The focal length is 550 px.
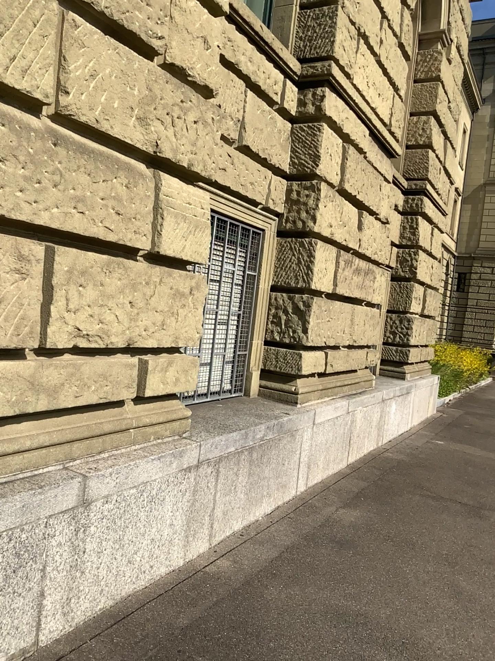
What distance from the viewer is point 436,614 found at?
9.99 ft

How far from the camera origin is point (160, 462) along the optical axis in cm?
298

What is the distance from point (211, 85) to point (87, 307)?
1.66 m

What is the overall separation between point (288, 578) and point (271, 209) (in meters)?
3.05

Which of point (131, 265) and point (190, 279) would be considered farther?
point (190, 279)

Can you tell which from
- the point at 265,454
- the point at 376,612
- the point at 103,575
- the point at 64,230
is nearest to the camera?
the point at 64,230

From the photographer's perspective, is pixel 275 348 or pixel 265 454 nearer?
pixel 265 454

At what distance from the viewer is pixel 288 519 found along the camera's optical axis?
13.7ft

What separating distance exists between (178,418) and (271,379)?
174 centimetres

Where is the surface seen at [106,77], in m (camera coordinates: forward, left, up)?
(2.56, 0.65, 1.14)

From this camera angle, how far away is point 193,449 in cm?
323

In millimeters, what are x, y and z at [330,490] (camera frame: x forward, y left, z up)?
(4934, -748, -1498)

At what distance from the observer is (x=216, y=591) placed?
117 inches

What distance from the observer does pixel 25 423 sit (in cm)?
235

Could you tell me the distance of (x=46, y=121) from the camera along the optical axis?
2.28 m

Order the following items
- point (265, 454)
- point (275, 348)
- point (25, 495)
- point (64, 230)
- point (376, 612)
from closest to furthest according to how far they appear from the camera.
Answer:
point (25, 495), point (64, 230), point (376, 612), point (265, 454), point (275, 348)

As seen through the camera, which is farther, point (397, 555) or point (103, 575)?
point (397, 555)

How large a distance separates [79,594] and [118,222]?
5.71 feet

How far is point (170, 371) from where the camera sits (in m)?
3.21

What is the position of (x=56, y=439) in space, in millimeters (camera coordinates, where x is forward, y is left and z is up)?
(2510, 866, -527)

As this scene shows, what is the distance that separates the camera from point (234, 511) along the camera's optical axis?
151 inches

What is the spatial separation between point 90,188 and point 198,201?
880mm

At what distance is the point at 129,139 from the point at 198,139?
643 mm
